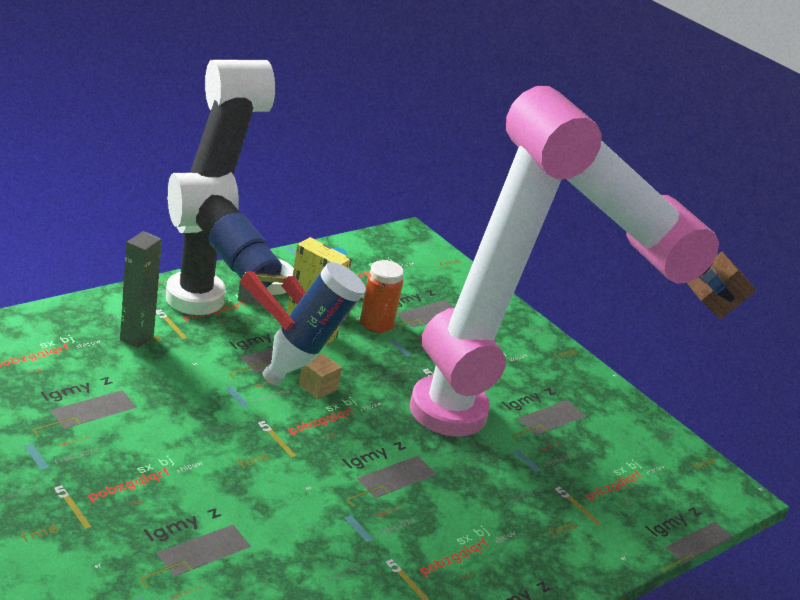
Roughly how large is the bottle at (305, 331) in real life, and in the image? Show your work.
Physical span ≈ 20.2 cm
Endpoints: (269, 382), (350, 271)
Span in pixels = √((350 − 269)² + (382 − 271)²) = 137 px
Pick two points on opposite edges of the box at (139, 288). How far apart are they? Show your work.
Physical span ≈ 5.7 cm
Endpoints: (123, 288), (157, 290)
Span in pixels = √((157 − 123)² + (290 − 288)²) = 34 px
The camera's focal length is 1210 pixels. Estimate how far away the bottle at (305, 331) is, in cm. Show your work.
Distance from the camera = focal length × physical span / span in pixels = 1210 × 20.2 / 137 = 178.4 cm
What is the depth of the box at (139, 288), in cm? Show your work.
Distance from the camera = focal length × physical span / span in pixels = 1210 × 5.7 / 34 = 202.9 cm
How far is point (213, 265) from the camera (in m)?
2.163
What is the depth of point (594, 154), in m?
1.799
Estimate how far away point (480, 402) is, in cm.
205.0
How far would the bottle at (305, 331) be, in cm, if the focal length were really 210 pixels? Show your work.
Distance from the camera = focal length × physical span / span in pixels = 210 × 20.2 / 137 = 31.0 cm
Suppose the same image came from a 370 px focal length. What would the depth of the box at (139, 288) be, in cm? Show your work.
Distance from the camera = focal length × physical span / span in pixels = 370 × 5.7 / 34 = 62.0 cm
